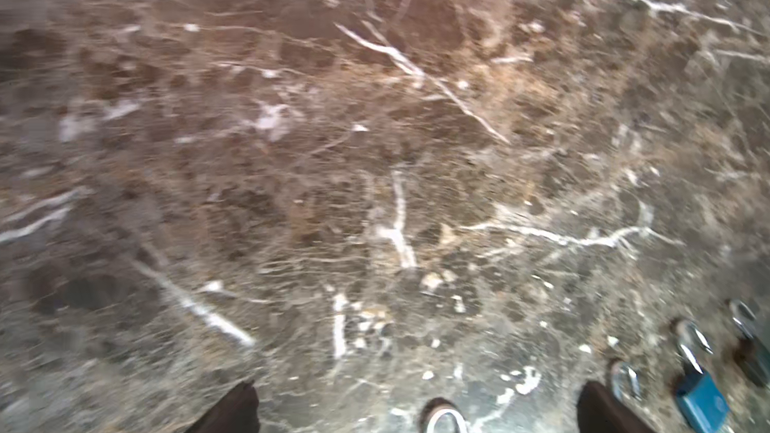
Which image direction, left or right, takes a centred tool away from the padlock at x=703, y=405?
Options: left | right
left
Gripper's leading side when heading for the padlock, camera view: right or left?
Options: left | right
right
